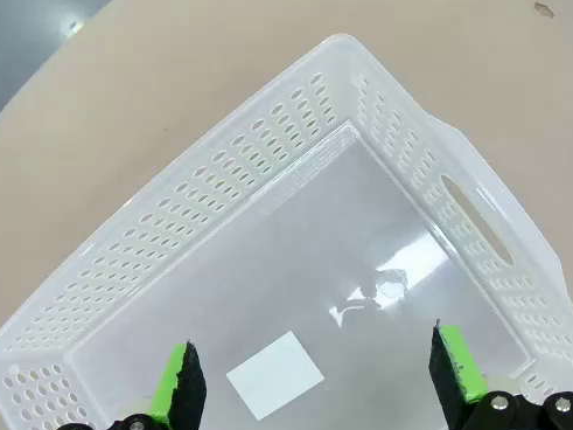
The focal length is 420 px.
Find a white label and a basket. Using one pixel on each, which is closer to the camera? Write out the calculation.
White label: at (274, 375), depth ≈ 24.6 cm
Basket: at (406, 117), depth ≈ 18.5 cm
Comparison: 18.5 < 24.6
Closer: basket
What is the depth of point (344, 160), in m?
0.25
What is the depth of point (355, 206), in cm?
24.8
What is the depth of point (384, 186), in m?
0.25
